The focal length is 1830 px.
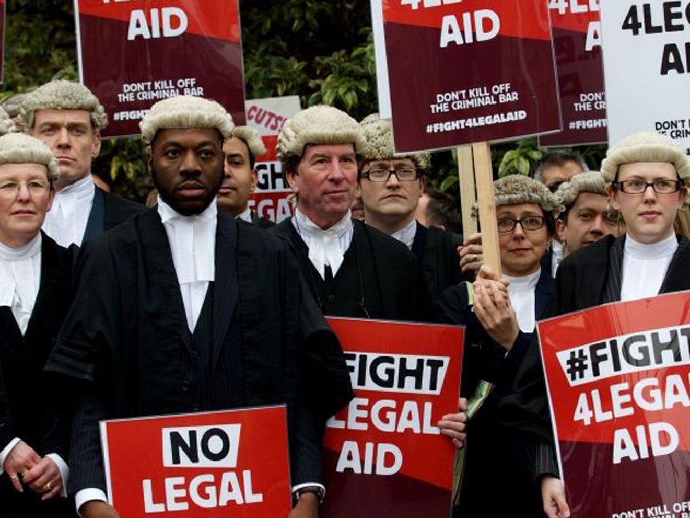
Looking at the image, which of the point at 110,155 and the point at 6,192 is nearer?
the point at 6,192

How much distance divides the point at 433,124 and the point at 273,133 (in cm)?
306

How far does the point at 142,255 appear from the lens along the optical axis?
6.26 meters

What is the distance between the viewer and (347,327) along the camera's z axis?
661 cm

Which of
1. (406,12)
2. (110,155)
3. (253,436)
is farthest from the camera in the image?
(110,155)

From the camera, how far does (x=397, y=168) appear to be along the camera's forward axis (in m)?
7.94

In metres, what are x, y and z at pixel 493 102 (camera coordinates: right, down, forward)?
(0.56, -0.59, 6.92)

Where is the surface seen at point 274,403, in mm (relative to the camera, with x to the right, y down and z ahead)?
(-238, 489, 6176)

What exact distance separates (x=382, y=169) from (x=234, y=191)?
0.69m

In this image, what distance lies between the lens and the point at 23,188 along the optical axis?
6588 mm

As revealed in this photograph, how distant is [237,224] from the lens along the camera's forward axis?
6.42 meters

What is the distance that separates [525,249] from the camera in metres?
7.64

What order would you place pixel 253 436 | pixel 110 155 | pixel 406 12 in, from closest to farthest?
pixel 253 436, pixel 406 12, pixel 110 155

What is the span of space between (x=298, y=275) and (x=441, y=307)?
1.03 meters

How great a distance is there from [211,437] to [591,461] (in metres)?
1.32

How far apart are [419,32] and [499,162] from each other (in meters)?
3.69

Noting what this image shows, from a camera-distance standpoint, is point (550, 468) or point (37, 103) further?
point (37, 103)

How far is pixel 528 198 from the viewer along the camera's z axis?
766 centimetres

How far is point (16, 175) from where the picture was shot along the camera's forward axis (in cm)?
661

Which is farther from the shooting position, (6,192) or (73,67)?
(73,67)

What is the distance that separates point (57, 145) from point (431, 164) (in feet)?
12.8

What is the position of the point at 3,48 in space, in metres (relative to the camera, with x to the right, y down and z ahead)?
(-1.73, -1.06, 9.27)

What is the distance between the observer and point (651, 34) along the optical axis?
7722mm
